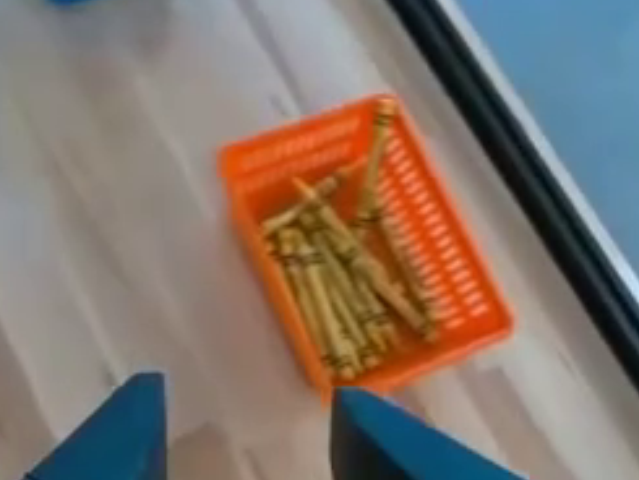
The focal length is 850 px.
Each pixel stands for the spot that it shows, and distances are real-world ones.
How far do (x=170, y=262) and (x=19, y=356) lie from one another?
4.00 inches

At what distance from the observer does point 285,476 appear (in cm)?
46.1

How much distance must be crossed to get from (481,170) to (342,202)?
0.331 feet

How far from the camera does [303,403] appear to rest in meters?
0.479

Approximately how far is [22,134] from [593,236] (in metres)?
0.352

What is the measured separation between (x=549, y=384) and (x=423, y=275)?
3.93 inches

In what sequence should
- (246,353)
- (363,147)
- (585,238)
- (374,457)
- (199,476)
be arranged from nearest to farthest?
(374,457) → (199,476) → (246,353) → (363,147) → (585,238)

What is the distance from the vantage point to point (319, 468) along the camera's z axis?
46.9cm

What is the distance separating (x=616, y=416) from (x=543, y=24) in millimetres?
1390

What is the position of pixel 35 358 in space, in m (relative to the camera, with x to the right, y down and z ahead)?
(-0.156, 0.065, 0.444)

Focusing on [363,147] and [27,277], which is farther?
[363,147]

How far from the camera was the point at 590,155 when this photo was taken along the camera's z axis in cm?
170.2

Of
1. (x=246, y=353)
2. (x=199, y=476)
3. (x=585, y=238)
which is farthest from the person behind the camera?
(x=585, y=238)

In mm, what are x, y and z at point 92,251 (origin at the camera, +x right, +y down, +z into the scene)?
(-131, 7, 474)

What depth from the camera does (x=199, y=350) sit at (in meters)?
0.472

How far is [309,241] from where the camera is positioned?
0.502 metres

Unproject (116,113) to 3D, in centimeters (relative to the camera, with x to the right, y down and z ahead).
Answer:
(-12.5, -7.7, 50.8)

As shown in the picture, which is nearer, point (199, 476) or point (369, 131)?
point (199, 476)

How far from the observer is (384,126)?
490 millimetres

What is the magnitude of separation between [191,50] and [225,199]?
10.3 cm

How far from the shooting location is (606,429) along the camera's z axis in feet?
1.722

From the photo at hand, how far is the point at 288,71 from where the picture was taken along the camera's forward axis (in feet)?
1.805

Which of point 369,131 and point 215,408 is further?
point 369,131
